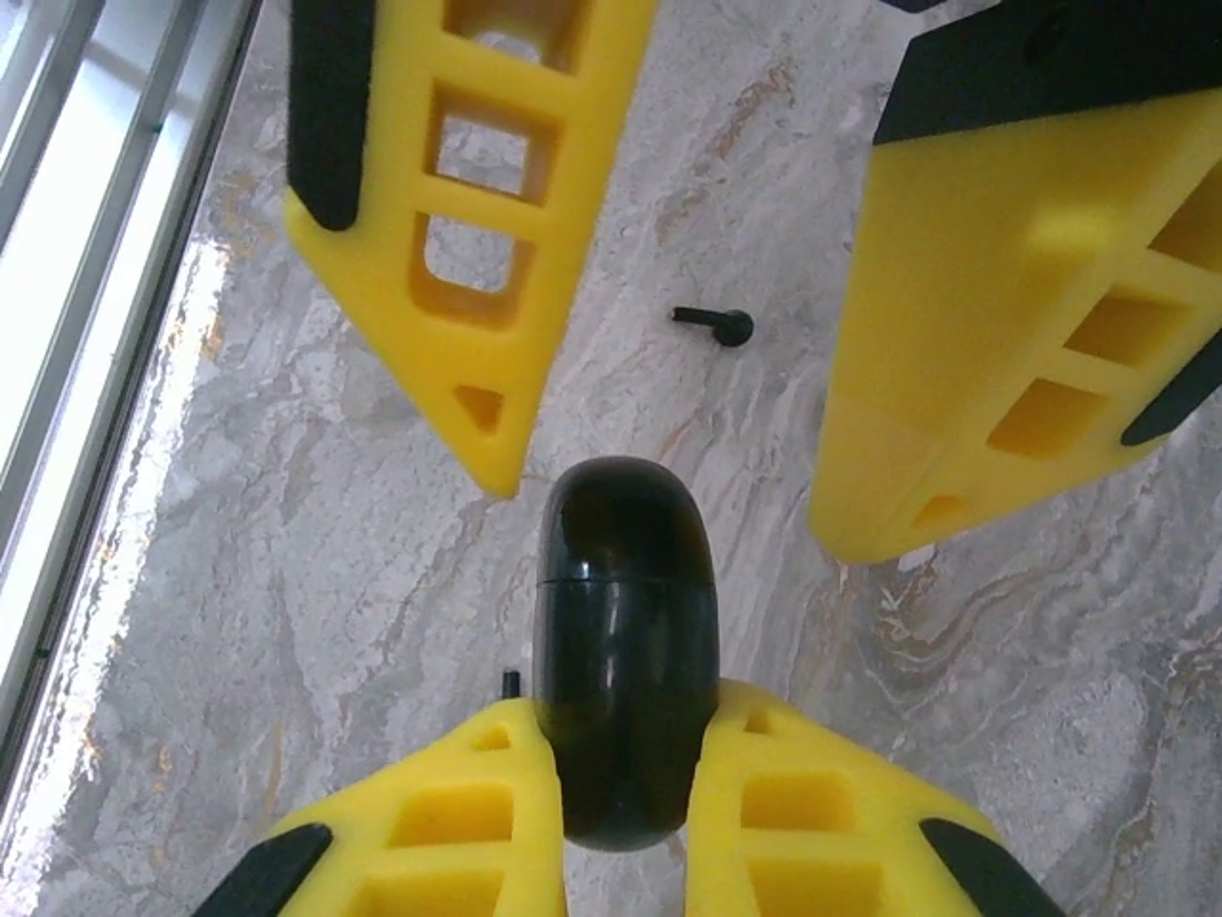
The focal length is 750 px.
the glossy black oval pod at (625,616) tip-to-tip length - 1.7 in
required jaw opening for the glossy black oval pod at (625,616) - 0.8 in
